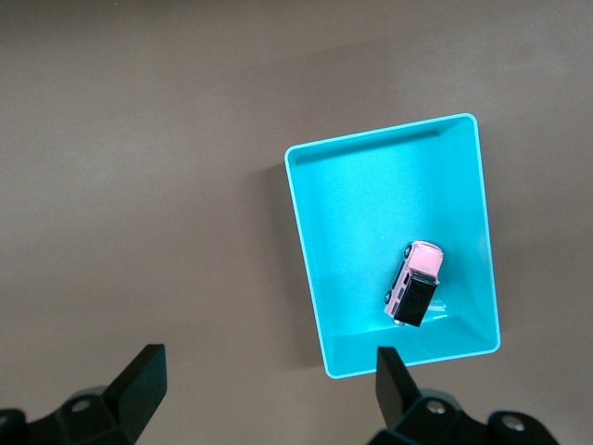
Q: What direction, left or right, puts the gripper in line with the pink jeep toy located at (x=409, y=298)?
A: Right.
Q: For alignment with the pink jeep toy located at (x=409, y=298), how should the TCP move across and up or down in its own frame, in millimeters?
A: Right 172 mm and down 87 mm.
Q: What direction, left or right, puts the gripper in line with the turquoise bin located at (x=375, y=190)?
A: Right.
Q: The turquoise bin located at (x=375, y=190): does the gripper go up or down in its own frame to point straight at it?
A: Up.
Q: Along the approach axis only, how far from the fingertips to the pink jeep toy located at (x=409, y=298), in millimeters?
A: 338 mm.
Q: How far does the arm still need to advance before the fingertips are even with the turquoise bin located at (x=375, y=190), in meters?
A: 0.392 m.
